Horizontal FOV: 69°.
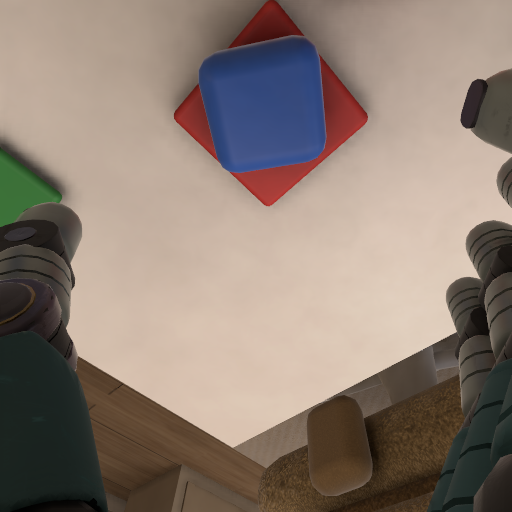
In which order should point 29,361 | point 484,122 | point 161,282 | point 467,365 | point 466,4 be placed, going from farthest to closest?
point 161,282
point 466,4
point 467,365
point 484,122
point 29,361

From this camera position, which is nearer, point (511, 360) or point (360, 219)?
point (511, 360)

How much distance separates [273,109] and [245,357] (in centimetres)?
36.6

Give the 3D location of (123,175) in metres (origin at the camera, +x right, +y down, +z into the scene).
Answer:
(-0.141, -0.086, 0.395)

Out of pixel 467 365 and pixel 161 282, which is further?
pixel 161 282

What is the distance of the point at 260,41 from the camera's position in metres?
0.30

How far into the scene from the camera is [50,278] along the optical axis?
0.486ft

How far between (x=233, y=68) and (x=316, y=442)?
2.915 ft

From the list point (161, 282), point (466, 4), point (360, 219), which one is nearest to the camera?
point (466, 4)

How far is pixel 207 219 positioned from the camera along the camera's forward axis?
1.373 ft

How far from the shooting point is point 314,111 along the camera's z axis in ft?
0.93

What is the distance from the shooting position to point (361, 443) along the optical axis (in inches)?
33.63

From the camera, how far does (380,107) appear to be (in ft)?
1.13

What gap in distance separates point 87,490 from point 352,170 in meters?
0.35

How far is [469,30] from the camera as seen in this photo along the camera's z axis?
1.006ft

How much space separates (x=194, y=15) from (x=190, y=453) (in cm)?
234.6

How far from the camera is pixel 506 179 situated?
6.65 inches

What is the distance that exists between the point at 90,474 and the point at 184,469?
99.21 inches

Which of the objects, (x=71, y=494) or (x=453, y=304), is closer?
(x=71, y=494)

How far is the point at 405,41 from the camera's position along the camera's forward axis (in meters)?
0.31

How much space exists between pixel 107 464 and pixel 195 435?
69.9cm

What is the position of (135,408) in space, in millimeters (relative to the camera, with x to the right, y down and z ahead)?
(-642, 812, 1977)

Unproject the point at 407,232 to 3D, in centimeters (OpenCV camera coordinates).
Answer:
(16.8, -2.6, 41.2)
